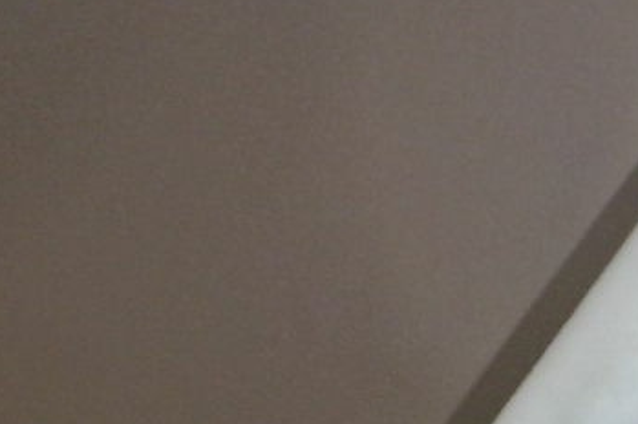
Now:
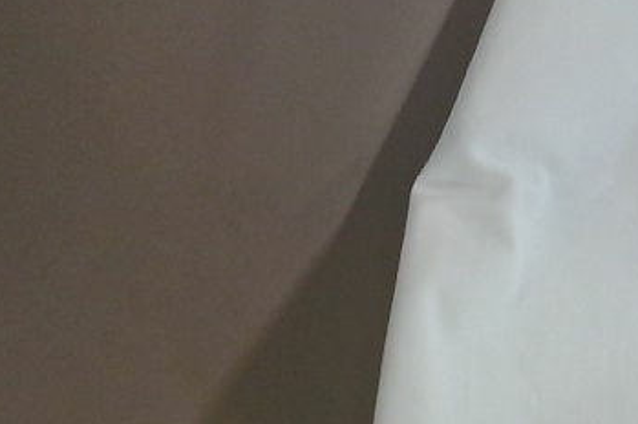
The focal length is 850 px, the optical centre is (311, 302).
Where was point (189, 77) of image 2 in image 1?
[53, 360]
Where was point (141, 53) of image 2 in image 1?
out of view
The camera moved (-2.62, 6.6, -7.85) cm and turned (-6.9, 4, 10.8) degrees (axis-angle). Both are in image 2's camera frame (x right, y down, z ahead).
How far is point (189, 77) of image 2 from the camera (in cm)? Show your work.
Match in image 1: (53, 360)
Lens distortion: small
Corrected for the turn = (53, 360) rotated by (6.9, -4, -10.8) degrees = (-6, 312)
Parallax in y = 312 - 77 = 235 px
Pixels from centre = 312 - 302 = 10 px
Depth = (focal length · move down - pixels from centre · move ahead) / parallax = (850 · 6.6 - 10 · (-7.85)) / 235 = (5610 - (-78.5)) / 235 = 5688.5 / 235 = 24.2 cm
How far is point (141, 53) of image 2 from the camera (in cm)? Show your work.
Match in image 1: out of view, so can't triangulate
Depth ≈ 24.0 cm
